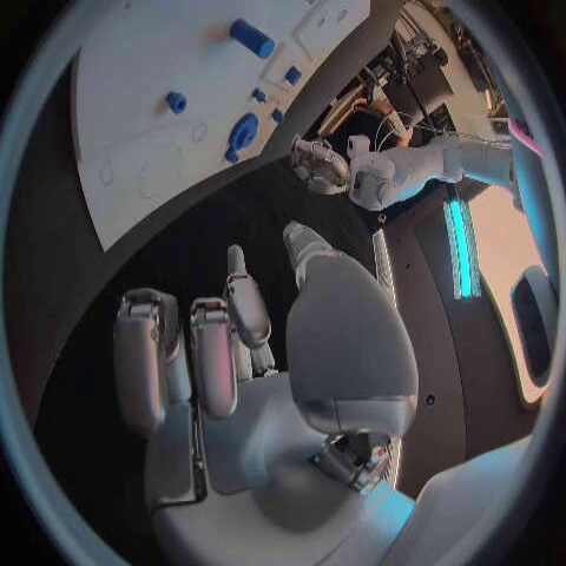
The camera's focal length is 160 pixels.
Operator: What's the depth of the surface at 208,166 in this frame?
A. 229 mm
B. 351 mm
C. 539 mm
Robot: A.
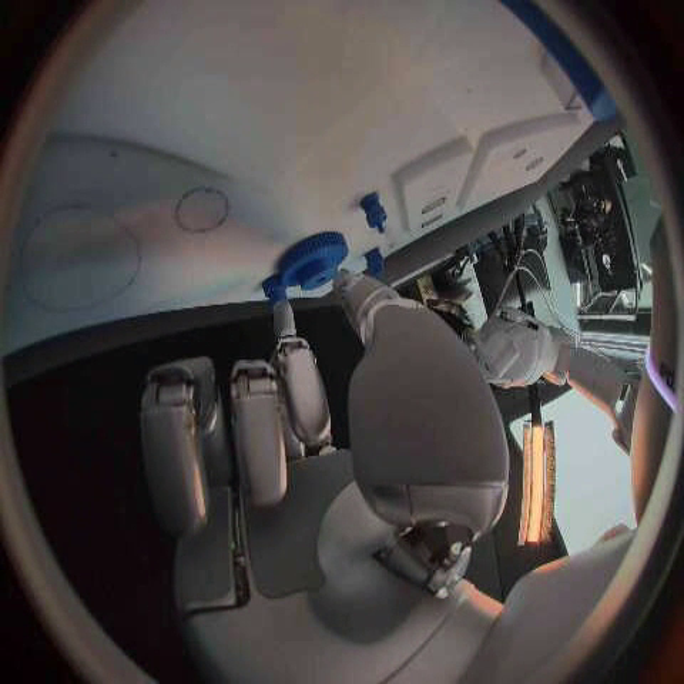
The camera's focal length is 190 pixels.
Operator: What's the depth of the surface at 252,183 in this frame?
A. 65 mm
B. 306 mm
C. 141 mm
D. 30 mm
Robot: A.
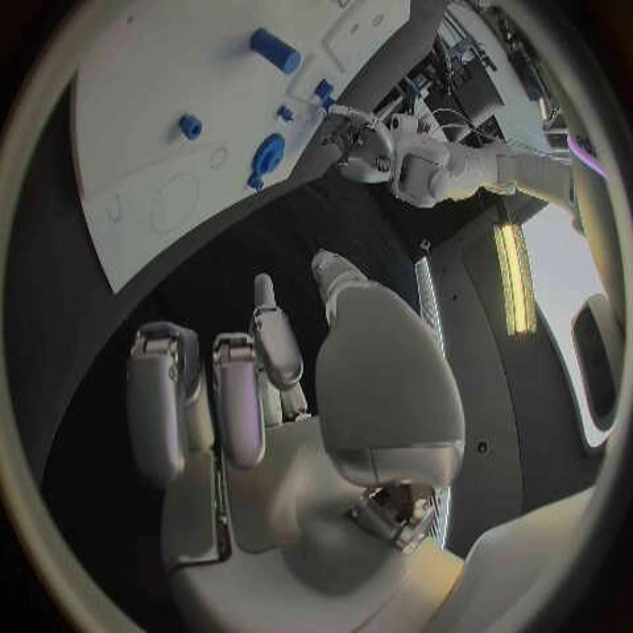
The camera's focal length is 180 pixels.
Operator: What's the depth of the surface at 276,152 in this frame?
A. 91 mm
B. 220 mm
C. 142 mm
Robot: B.
